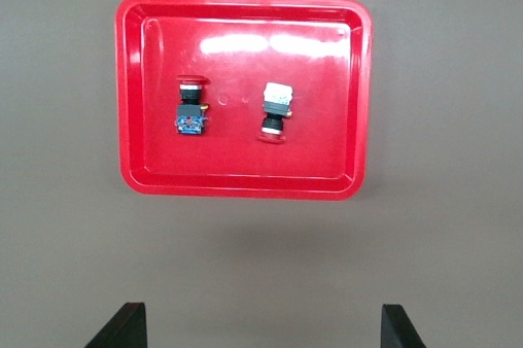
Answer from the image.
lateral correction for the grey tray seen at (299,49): No grey tray in this image
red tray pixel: (242,174)
